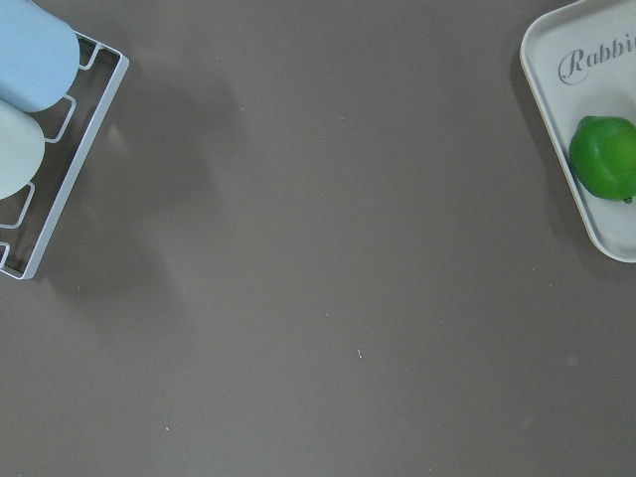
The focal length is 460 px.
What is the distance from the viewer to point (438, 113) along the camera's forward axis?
15.83 inches

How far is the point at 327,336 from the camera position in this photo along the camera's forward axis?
1.333 ft

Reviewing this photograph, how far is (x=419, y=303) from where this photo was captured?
1.315 ft

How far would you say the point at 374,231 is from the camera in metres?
0.405

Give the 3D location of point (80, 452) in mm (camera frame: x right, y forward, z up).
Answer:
(-218, 422, -194)

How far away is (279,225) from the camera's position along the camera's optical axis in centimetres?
41.1

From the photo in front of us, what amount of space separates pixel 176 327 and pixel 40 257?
0.144 meters

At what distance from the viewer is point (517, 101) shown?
39.7 cm

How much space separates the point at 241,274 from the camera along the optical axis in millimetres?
413

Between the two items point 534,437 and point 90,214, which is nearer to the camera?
point 534,437

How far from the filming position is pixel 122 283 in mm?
422

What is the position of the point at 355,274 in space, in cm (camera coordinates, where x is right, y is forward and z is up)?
(3.2, 40.5, -2.9)

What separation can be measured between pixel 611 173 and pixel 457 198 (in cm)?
11.4

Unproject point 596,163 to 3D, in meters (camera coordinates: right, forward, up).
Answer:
(0.212, 0.352, 0.059)

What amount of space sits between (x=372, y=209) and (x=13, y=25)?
295 millimetres

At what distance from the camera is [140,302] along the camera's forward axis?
42.0 cm

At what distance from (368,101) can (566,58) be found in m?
0.172

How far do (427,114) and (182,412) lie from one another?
1.124ft

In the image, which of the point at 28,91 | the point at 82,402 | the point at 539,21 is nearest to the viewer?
the point at 28,91

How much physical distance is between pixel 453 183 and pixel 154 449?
14.05 inches

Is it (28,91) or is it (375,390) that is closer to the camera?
(28,91)

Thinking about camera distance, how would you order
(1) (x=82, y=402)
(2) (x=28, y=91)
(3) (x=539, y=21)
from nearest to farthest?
(2) (x=28, y=91) < (3) (x=539, y=21) < (1) (x=82, y=402)
